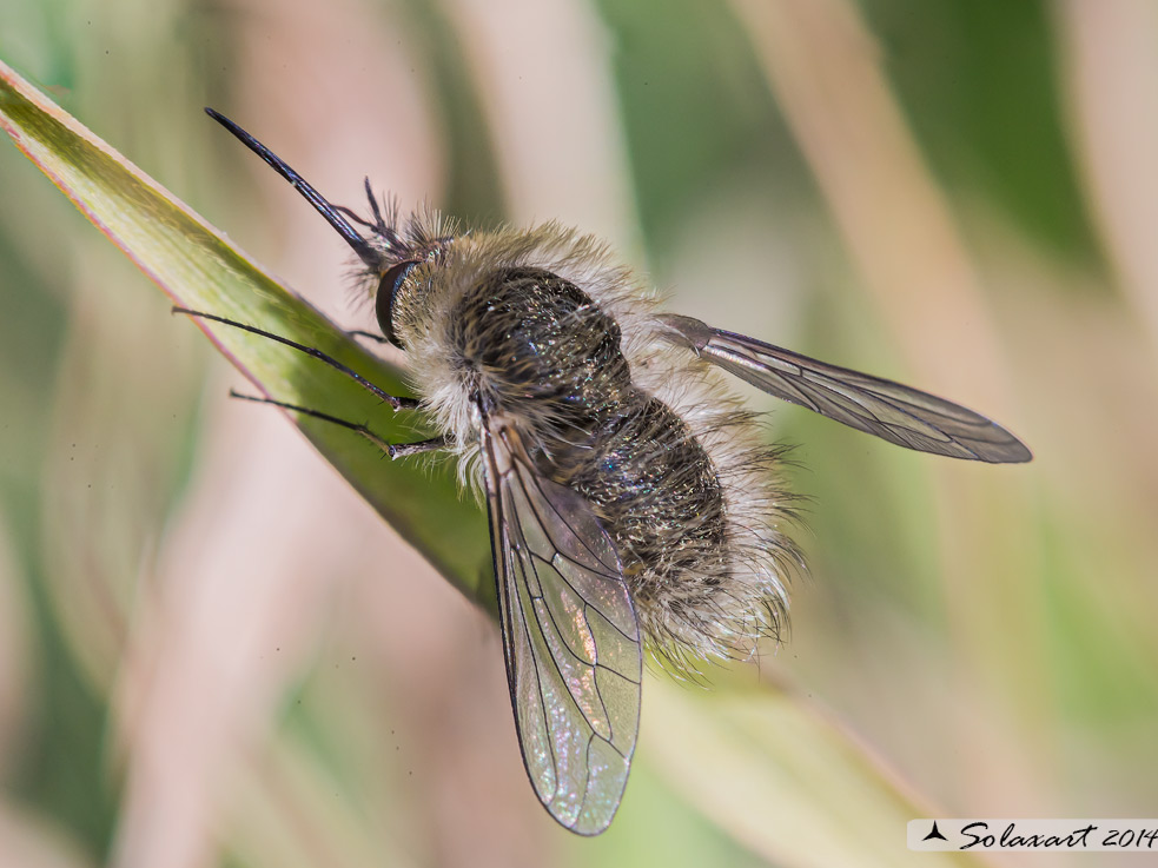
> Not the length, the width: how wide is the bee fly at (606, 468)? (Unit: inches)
Maybe 0.3in.
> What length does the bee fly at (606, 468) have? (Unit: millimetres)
It comes to about 15mm.
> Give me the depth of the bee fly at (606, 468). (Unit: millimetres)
Estimated at 19mm.
